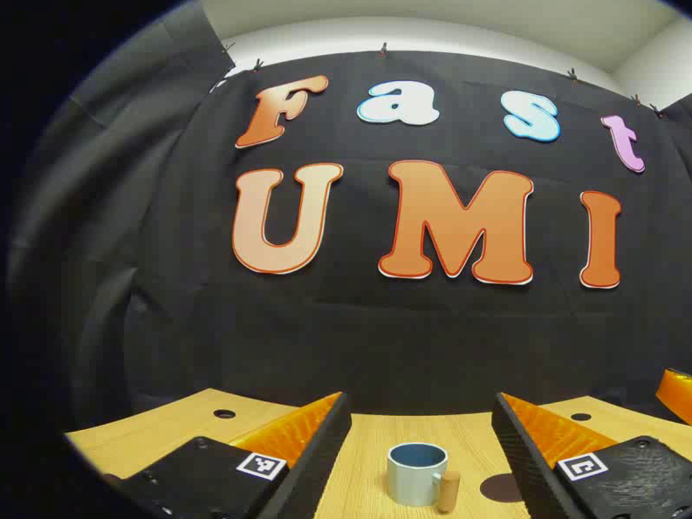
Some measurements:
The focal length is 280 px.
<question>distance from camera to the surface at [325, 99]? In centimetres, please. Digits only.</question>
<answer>76.7</answer>
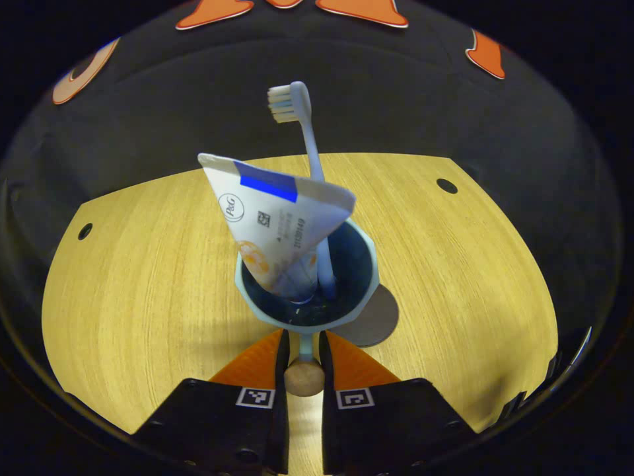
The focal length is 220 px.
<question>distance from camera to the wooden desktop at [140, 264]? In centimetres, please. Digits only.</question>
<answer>22.8</answer>
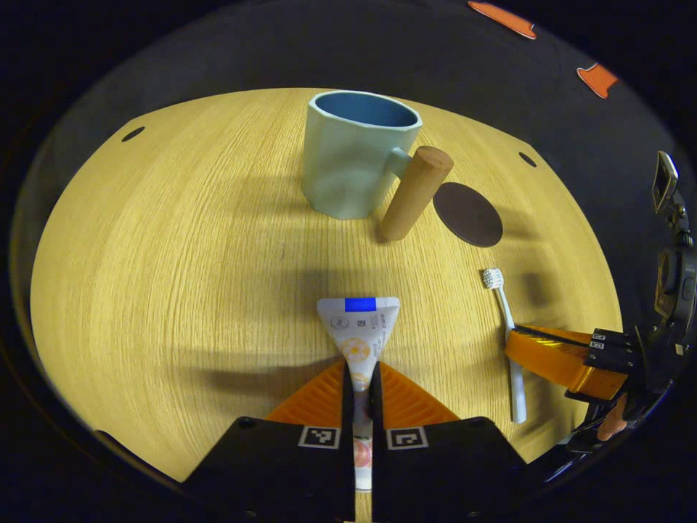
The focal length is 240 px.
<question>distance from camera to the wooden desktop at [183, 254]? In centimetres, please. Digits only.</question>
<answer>16.4</answer>
